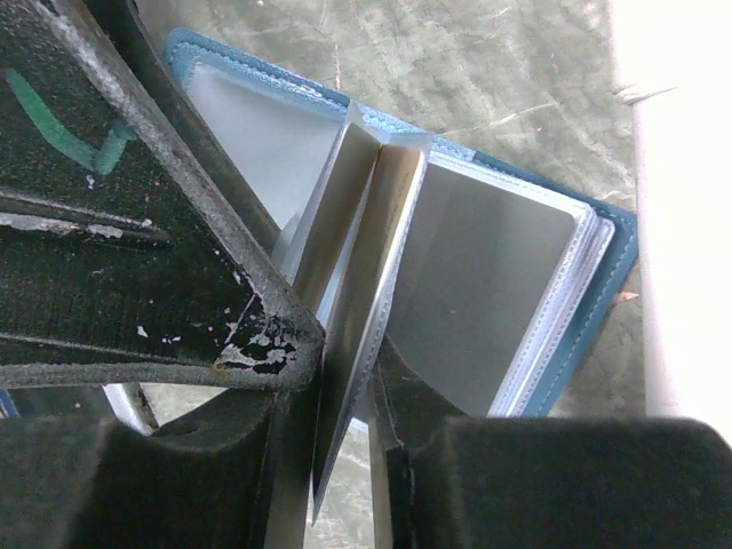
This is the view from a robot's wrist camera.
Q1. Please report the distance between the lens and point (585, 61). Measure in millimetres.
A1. The camera is 151 millimetres from point (585, 61).

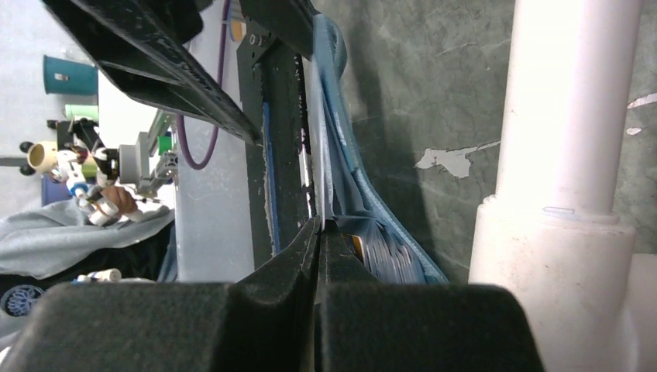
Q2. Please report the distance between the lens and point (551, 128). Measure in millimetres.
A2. The camera is 75 millimetres from point (551, 128).

